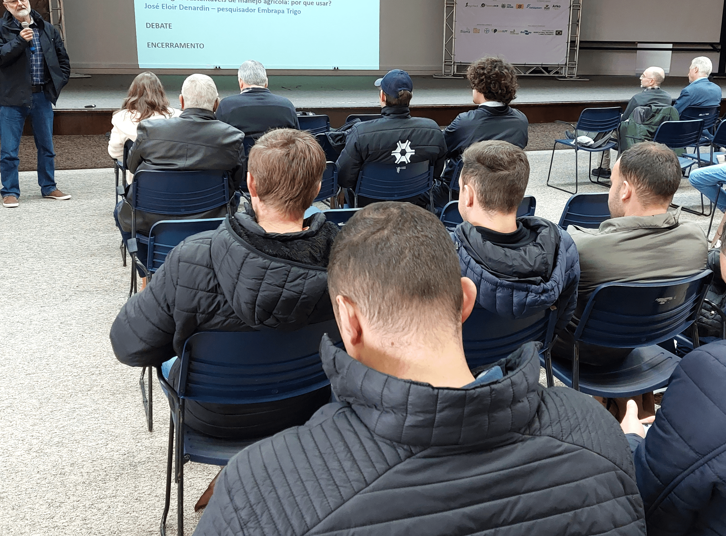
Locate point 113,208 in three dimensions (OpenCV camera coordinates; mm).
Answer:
(-1944, -473, 5794)

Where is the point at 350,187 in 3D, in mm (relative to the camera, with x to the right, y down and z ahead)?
(-75, -489, 4383)

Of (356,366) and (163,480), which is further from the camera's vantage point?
(163,480)

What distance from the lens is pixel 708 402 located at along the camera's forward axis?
3.45ft

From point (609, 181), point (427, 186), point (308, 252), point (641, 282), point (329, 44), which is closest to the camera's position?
point (308, 252)

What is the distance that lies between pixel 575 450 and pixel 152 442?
6.85 ft

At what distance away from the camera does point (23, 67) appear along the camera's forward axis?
5.58 meters

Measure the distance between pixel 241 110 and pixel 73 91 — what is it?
5.01 metres

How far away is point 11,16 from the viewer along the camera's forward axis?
5551 mm

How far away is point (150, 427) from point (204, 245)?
3.96ft

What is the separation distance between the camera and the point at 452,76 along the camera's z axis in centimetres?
1131

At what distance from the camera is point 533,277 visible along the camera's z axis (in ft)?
6.58

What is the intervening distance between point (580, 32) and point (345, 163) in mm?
9280

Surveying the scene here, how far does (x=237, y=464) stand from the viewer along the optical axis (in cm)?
86

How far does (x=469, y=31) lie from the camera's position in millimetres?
10994

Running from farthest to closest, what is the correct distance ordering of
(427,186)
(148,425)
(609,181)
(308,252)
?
(609,181) → (427,186) → (148,425) → (308,252)

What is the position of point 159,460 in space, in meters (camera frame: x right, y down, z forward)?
(-0.69, 0.66, 2.55)

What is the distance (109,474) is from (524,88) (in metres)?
9.01

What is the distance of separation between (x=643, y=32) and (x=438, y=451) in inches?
506

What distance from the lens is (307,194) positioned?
197cm

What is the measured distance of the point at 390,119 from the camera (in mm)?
4288

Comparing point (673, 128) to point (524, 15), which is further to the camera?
point (524, 15)
